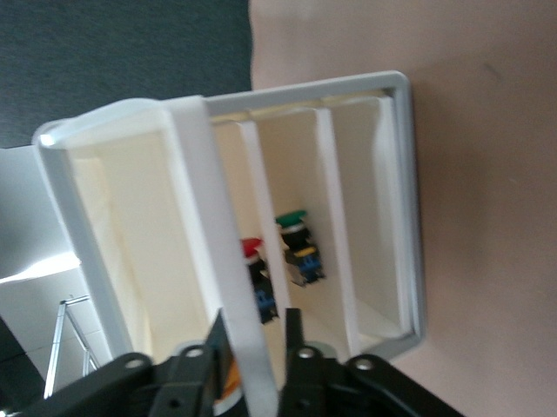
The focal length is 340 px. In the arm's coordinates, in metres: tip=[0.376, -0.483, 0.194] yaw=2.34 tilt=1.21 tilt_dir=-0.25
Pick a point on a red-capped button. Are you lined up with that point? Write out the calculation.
Red-capped button: at (251, 252)
Spot straight below the gripper: (529, 231)
Error right in the picture ≈ -0.131 m
Error up in the picture ≈ -0.062 m
Picture right, in the arm's axes = (cos(yaw), sin(yaw)) = (cos(2.34), sin(2.34)) = (-0.696, 0.718)
Picture up, in the arm's axes = (-sin(yaw), cos(yaw)) = (-0.718, -0.696)
Move = error right × picture right + error up × picture up = -0.131 × (-0.696, 0.718) + (-0.062) × (-0.718, -0.696) = (0.136, -0.051) m
New position = tip + move = (0.376, -0.483) + (0.136, -0.051) = (0.512, -0.534) m
Length of the move = √(0.136² + (-0.051)²) = 0.145 m
Lined up (within 0.02 m)? 0.145 ≥ 0.02, so no
